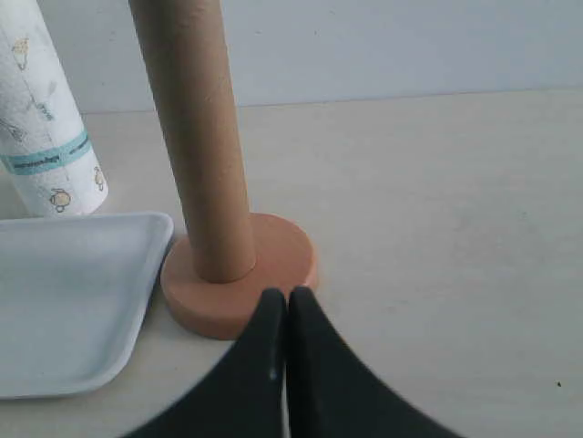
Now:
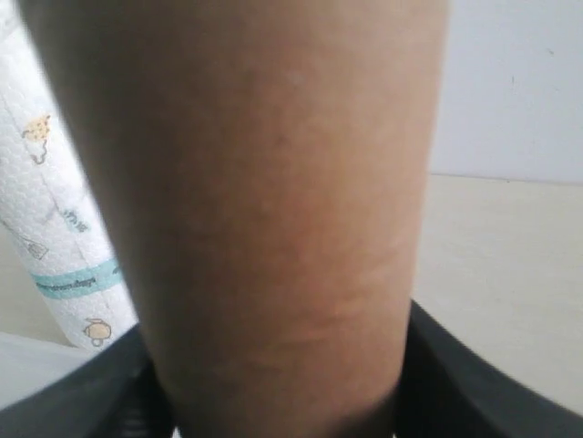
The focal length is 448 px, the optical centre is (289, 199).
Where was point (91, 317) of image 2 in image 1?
[56, 187]
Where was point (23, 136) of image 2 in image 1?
[12, 50]
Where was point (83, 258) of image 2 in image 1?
[50, 140]
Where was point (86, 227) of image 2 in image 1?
[52, 117]
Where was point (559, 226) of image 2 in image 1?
[354, 117]
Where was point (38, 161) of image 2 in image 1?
[22, 68]
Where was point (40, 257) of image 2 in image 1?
[20, 139]
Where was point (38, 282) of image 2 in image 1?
[17, 163]
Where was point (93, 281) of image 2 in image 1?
[57, 158]
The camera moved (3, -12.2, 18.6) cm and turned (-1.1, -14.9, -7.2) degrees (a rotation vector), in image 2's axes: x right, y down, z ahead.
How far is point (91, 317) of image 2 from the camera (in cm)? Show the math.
Match in image 1: (56, 187)
Lens distortion: small
Corrected for the turn = (56, 187) rotated by (1.1, 14.9, 7.2) degrees = (192, 160)
Disparity in y = 160 - 317 = -157 px
Pixels from centre = 160 - 199 = -39 px
Depth = (focal length * move down - pixels from centre * move ahead) / disparity = (448 * (-12.2) - (-39) * 18.6) / (-157) = (-5465.6 - (-725.4)) / (-157) = -4740.2 / (-157) = 30.2 cm
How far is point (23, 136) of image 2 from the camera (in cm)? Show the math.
Match in image 1: (12, 50)
Lens distortion: small
Corrected for the turn = (12, 50) rotated by (1.1, 14.9, 7.2) degrees = (170, 34)
Disparity in x = 170 - 23 = 147 px
Pixels from centre = 170 - 289 = -119 px
Depth = (focal length * move right - pixels from centre * move ahead) / disparity = (448 * 3 - (-119) * 18.6) / 147 = (1344 - (-2213.4)) / 147 = 3557.4 / 147 = 24.2 cm
